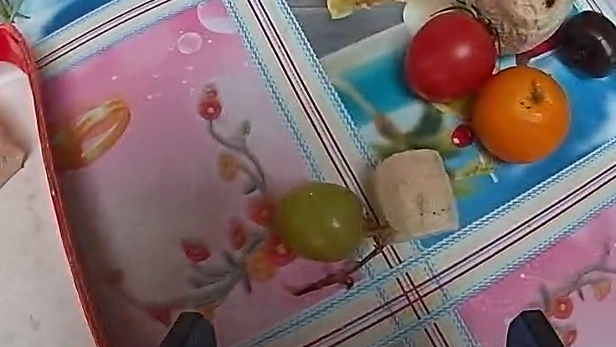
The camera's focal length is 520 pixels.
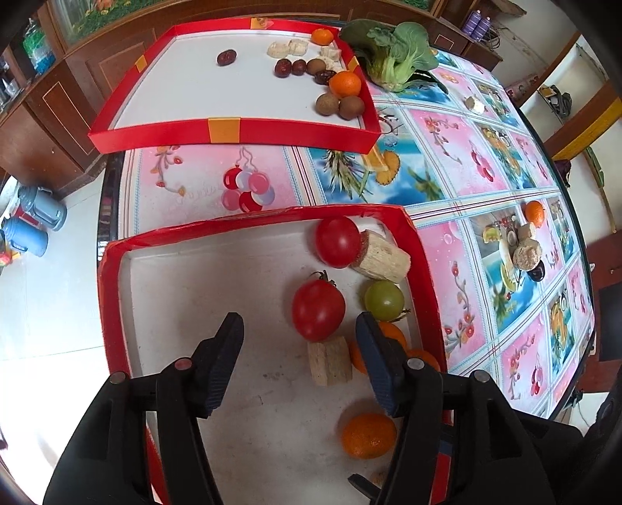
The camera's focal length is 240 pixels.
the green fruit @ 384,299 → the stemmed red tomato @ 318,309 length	4.4 cm
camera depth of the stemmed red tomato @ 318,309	12.7 cm
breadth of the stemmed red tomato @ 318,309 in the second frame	3.2 cm
